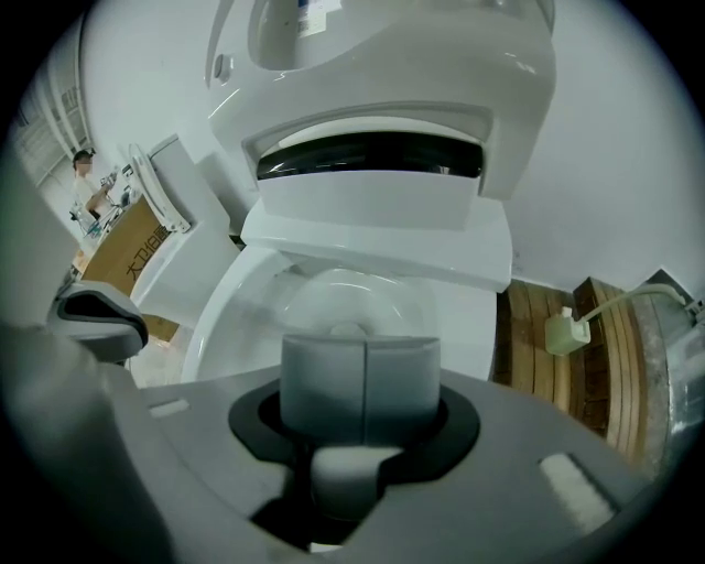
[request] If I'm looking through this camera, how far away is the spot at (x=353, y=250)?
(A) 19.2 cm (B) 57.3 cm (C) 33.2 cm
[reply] A
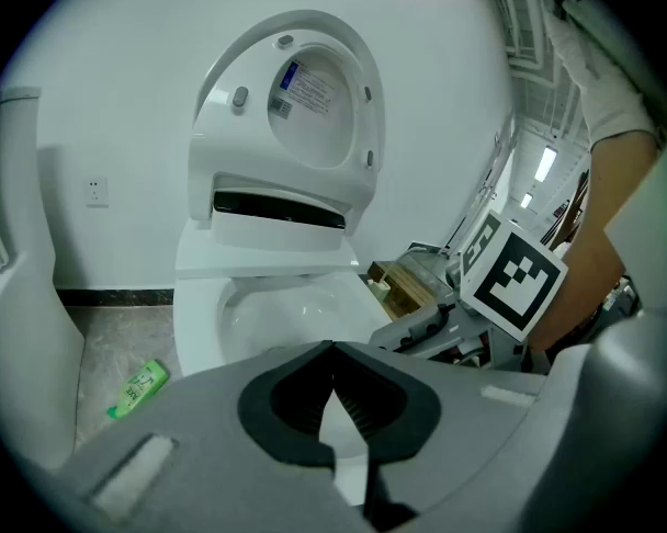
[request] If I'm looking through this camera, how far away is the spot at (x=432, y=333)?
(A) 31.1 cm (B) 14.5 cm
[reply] B
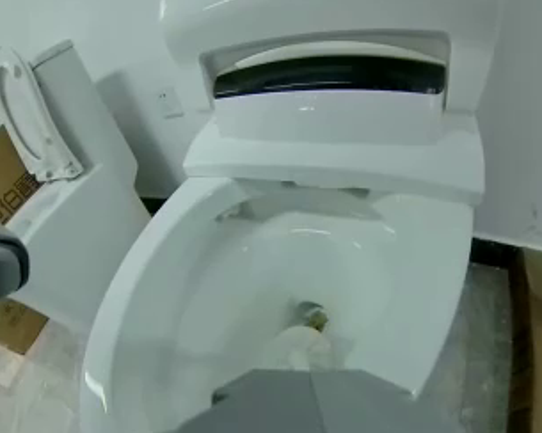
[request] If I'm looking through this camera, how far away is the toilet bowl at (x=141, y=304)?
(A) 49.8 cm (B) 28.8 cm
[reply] B
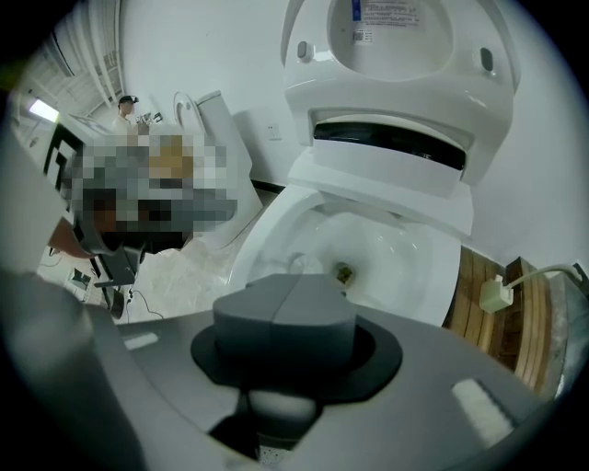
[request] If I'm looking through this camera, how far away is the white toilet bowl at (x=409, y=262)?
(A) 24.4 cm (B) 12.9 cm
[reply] A
